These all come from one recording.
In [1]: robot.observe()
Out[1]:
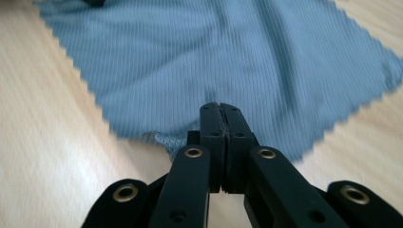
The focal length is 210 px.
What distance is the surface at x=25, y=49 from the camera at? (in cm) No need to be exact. 17 cm.
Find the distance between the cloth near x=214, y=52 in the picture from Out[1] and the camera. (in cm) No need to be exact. 17 cm.
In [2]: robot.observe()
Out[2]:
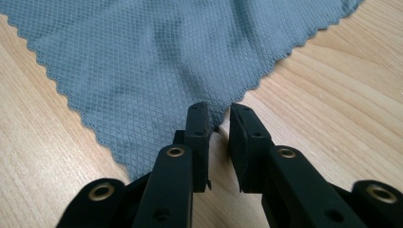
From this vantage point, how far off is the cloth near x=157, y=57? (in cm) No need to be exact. 13 cm.
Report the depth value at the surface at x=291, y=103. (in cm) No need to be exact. 12 cm.
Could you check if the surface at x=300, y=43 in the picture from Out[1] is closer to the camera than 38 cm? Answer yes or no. Yes.
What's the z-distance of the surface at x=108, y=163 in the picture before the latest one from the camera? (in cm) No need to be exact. 13 cm.
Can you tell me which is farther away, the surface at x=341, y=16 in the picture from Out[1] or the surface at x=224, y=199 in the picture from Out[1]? The surface at x=341, y=16 in the picture from Out[1].
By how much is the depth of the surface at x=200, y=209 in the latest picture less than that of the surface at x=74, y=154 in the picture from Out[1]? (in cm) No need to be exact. 3 cm.
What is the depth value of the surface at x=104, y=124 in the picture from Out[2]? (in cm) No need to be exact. 11 cm.
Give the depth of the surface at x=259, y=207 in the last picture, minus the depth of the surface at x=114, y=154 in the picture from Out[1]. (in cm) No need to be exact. -3 cm.
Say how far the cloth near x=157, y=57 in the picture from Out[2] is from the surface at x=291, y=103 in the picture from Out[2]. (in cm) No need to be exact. 9 cm.
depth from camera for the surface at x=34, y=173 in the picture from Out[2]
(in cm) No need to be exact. 10 cm.
